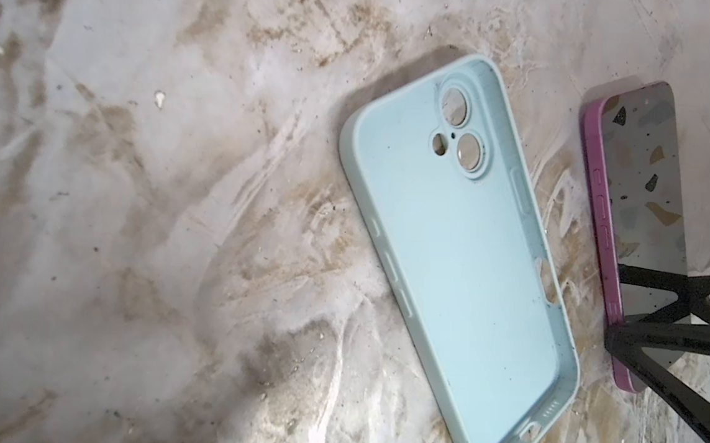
point (44, 419) vs the case seen at (458, 265) farther	case seen at (458, 265)
point (80, 14)–the case seen at (458, 265) distance (cm)	14.5
far object point (80, 14) vs point (501, 117)	point (501, 117)
dist point (459, 58) to point (632, 376) (cm)	18.3
